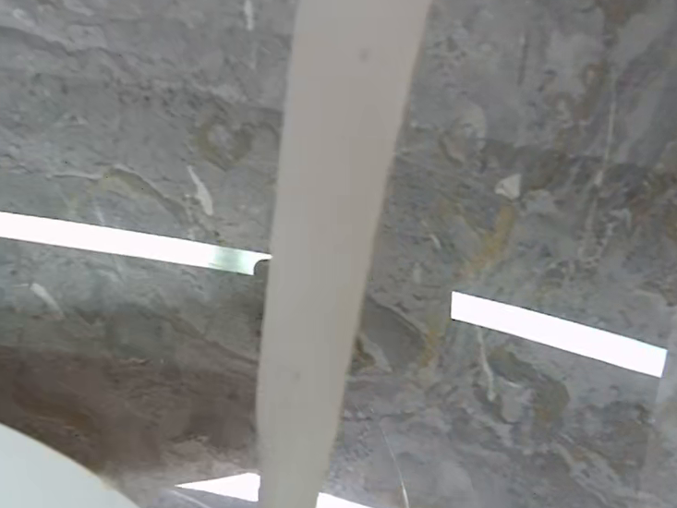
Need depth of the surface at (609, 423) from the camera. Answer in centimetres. About 17.7cm.
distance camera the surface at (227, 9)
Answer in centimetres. About 16.1cm.
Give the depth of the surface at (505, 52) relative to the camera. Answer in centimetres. About 16.3cm.
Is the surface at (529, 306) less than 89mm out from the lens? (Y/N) N.
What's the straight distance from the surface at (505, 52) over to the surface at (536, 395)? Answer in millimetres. About 84mm.
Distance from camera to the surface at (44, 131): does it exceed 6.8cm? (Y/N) Y.
